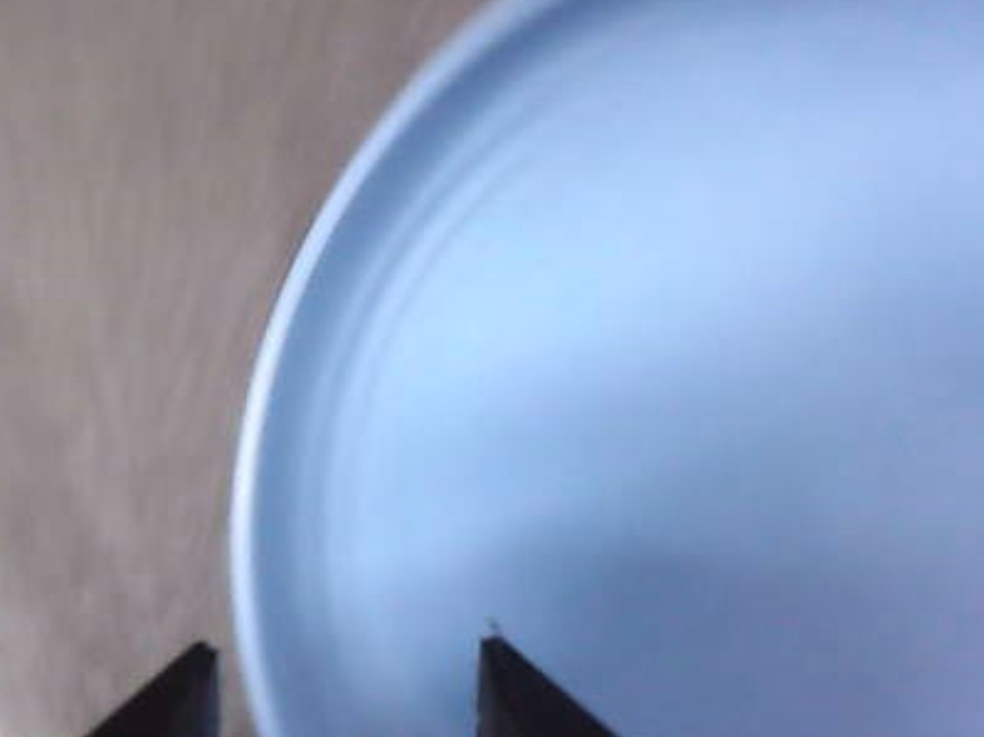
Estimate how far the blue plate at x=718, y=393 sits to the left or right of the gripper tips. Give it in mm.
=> 64 millimeters to the right
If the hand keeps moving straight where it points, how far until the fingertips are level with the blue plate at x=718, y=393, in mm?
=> 78 millimeters
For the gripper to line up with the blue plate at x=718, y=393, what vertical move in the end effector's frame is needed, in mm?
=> 5 millimeters up
